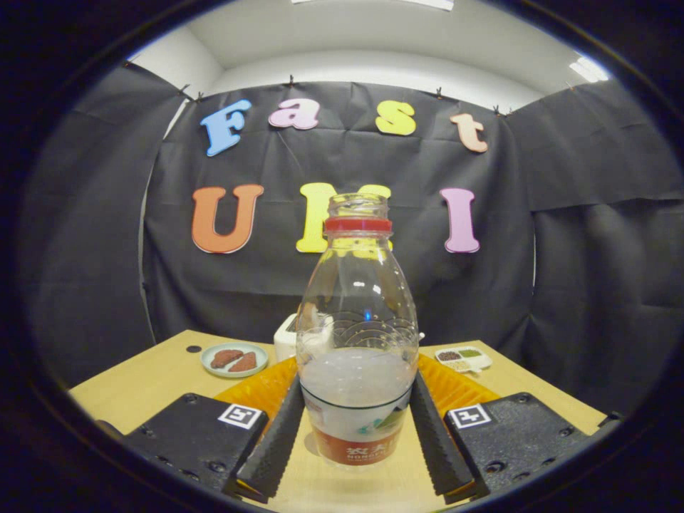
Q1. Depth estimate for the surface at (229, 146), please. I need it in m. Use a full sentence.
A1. The camera is separated from the surface at (229, 146) by 0.859 metres.

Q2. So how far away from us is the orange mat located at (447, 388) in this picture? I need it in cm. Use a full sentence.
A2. The orange mat located at (447, 388) is at a depth of 8.3 centimetres.

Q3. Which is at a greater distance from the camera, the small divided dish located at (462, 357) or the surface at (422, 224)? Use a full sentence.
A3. Looking at the small divided dish located at (462, 357) and the surface at (422, 224), the one further back is the surface at (422, 224).

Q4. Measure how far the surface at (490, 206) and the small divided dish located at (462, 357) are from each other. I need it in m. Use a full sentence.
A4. The distance of the surface at (490, 206) from the small divided dish located at (462, 357) is about 0.742 metres.

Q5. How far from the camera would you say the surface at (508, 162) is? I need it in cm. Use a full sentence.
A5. The estimated depth of the surface at (508, 162) from the camera is 89.6 centimetres.

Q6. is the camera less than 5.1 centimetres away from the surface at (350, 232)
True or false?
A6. False

